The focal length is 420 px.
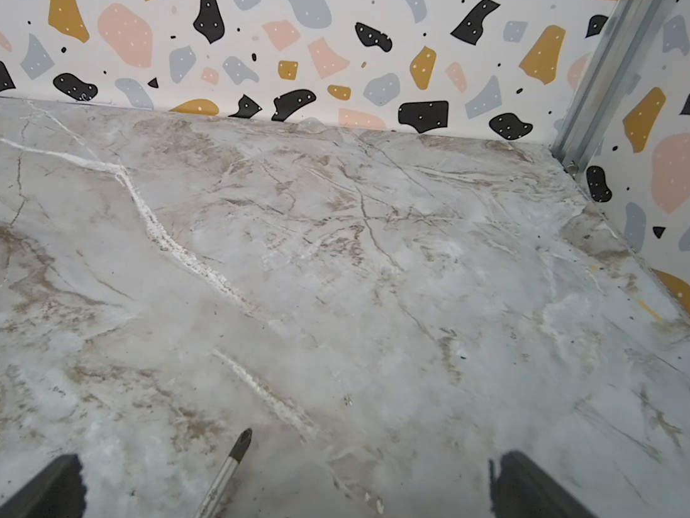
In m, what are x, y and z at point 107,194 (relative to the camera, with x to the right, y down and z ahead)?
(-0.186, -0.047, 0.308)

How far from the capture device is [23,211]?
28.0 centimetres

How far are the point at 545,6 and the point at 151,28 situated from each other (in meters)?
0.395

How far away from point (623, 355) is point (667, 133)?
245mm

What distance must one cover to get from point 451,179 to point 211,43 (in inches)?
10.91

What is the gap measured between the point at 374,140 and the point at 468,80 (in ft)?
0.421

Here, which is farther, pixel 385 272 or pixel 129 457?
pixel 385 272

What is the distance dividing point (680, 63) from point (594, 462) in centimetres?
35.3

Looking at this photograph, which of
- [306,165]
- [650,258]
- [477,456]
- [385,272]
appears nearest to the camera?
[477,456]

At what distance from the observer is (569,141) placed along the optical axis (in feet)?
1.622

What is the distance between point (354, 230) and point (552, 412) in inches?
6.28

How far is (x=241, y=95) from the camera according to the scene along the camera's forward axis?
0.457m

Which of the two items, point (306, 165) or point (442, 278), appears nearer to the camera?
point (442, 278)

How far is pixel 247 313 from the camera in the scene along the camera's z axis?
0.249m

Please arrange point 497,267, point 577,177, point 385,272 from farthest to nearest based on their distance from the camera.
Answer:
point 577,177, point 497,267, point 385,272

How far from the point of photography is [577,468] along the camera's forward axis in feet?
0.720

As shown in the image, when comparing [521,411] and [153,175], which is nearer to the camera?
[521,411]

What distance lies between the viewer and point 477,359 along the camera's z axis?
254mm

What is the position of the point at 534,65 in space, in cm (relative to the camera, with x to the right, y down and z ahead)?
(19.5, -19.1, 46.4)

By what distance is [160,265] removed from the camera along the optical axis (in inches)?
10.42

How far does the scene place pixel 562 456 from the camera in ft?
0.729

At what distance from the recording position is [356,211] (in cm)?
33.9

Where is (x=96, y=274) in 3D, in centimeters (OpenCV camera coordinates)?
(-15.7, 0.9, 25.0)
